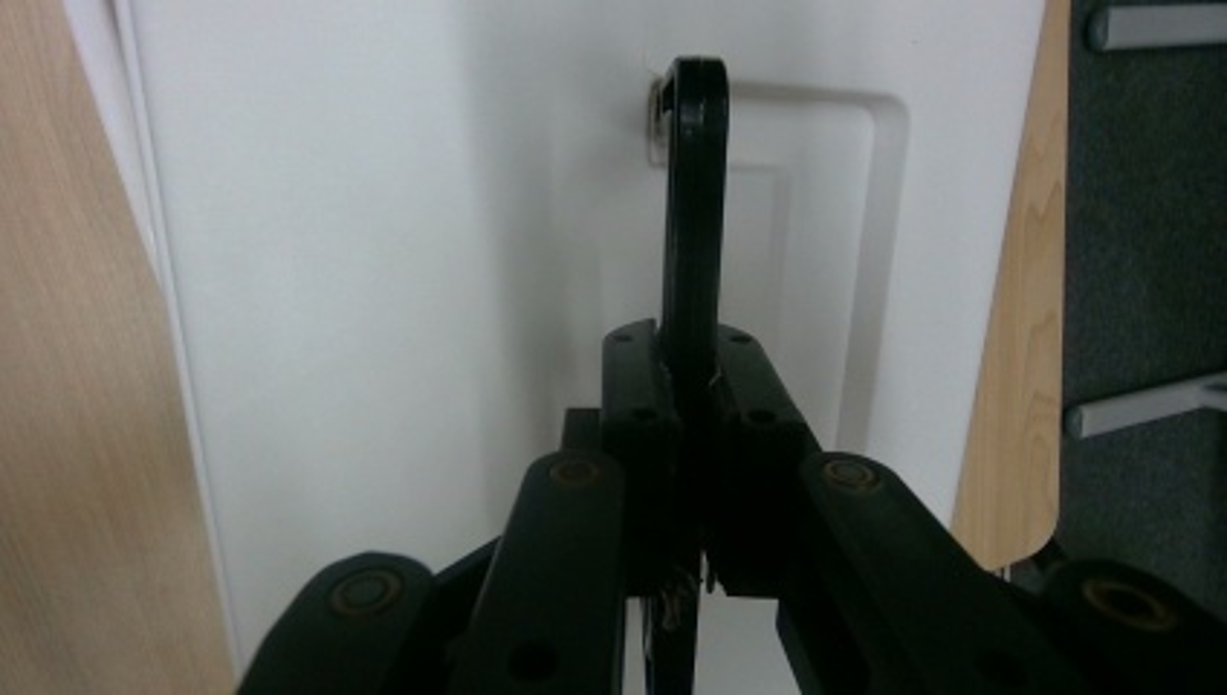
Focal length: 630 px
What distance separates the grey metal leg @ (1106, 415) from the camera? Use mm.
1270 millimetres

